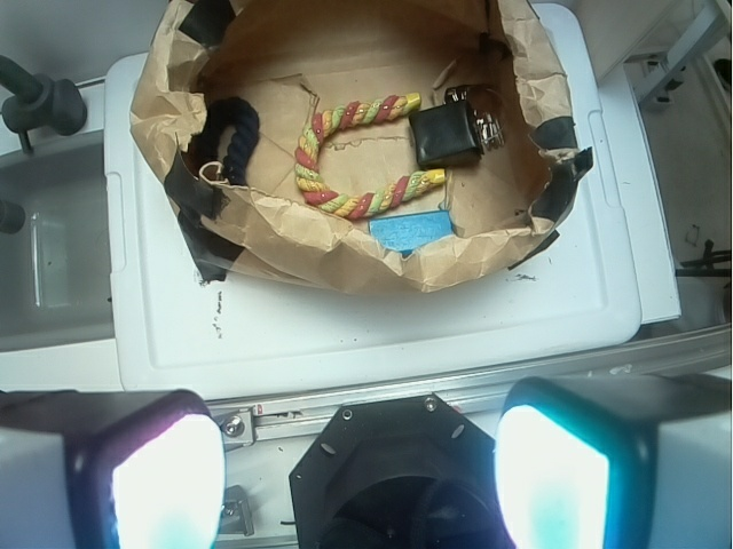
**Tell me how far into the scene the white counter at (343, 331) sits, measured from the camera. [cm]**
Somewhere near 30.4 cm.

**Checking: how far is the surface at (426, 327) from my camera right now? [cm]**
30.4 cm, roughly.

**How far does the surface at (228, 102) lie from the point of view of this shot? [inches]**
I'd estimate 11.8 in.

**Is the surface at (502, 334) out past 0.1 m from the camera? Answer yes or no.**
Yes.

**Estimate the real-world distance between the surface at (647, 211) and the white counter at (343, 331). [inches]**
About 11.0 in, straight-line.

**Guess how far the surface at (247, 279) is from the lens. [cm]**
About 30.9 cm.

